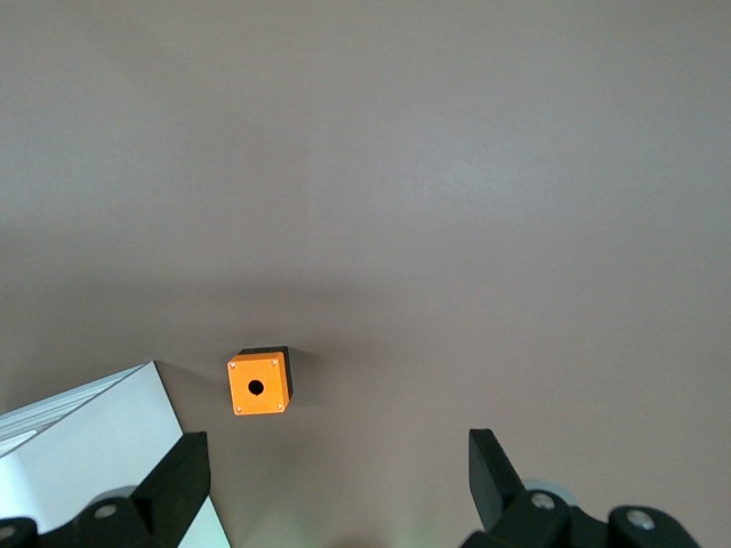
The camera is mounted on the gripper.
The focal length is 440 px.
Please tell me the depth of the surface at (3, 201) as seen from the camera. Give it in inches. about 25.9 inches
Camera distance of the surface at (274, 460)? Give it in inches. about 27.6 inches
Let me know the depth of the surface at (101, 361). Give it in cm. about 69.0 centimetres
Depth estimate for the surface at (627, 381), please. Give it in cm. about 64.8 centimetres
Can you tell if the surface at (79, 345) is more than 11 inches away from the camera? yes
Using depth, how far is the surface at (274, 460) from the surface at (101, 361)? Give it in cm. about 31.5 centimetres
